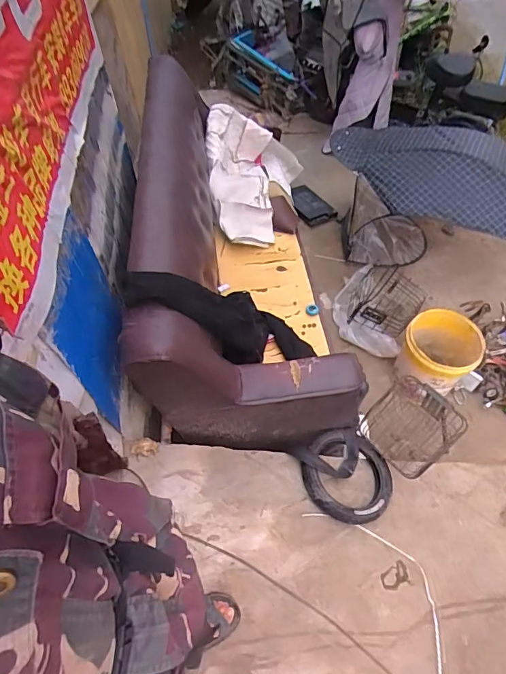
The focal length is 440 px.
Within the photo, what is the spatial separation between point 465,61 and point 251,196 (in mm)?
1340

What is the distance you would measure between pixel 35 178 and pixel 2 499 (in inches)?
37.65

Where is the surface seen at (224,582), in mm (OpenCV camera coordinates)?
(-83, 726, 1305)

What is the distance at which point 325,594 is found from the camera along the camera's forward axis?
1367 millimetres

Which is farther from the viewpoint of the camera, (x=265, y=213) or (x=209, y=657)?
(x=265, y=213)

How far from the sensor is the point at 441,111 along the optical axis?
2491mm

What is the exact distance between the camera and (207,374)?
1.357 m

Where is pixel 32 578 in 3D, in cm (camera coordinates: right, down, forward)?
(-9.5, 10.4, 19.1)

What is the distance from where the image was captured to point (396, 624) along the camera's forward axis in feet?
4.513

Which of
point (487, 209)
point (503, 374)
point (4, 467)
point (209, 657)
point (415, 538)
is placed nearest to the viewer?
point (4, 467)

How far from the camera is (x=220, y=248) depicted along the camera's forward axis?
82.45 inches

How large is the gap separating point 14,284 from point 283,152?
1863 mm

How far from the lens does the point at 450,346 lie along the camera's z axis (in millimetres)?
1895

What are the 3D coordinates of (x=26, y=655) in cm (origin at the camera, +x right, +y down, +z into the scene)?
(-10.0, 14.1, 19.5)

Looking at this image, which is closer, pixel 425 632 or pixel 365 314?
pixel 425 632

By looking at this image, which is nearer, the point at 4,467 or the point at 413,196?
the point at 4,467

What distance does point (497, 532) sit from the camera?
64.51 inches

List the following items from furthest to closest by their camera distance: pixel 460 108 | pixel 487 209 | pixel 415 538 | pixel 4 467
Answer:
pixel 460 108
pixel 487 209
pixel 415 538
pixel 4 467

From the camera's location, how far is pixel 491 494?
171.7 cm

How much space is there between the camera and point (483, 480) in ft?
5.704

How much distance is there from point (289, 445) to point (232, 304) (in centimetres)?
60.1

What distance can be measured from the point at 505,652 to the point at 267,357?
1236 millimetres

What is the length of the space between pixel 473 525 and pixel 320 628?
715mm
